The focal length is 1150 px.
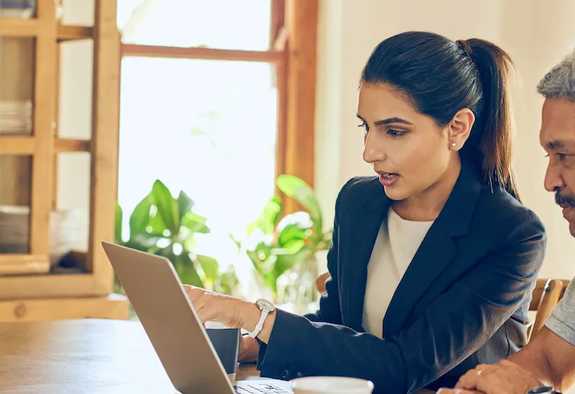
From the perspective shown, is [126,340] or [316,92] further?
[316,92]

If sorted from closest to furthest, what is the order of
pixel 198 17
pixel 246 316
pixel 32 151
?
pixel 246 316
pixel 32 151
pixel 198 17

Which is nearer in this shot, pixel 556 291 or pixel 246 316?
pixel 246 316

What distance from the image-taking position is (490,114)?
207 cm

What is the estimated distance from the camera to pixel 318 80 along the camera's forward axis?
4130mm

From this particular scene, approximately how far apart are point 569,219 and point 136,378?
649 millimetres

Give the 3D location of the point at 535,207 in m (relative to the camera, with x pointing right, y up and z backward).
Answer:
(0.88, -0.04, -4.04)

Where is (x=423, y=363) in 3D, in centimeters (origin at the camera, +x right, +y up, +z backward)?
(20, -25, -170)

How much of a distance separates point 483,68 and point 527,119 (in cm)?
204

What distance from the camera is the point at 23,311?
124 inches

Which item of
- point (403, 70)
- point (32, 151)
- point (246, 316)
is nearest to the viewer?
point (246, 316)

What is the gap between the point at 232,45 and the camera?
4084 mm

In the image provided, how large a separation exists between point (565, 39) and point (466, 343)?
2.36m

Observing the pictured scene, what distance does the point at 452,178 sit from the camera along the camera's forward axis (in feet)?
6.75

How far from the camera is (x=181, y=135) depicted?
4.05m

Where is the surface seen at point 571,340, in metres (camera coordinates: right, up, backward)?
(0.41, -0.21, -1.63)

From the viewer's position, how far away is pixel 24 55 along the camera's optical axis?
126 inches

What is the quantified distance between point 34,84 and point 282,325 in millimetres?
1736

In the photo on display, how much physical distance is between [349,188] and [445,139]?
0.82 ft

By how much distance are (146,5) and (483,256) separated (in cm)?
235

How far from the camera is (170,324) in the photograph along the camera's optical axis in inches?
55.9

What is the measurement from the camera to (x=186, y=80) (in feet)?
13.2

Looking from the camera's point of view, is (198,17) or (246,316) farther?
(198,17)
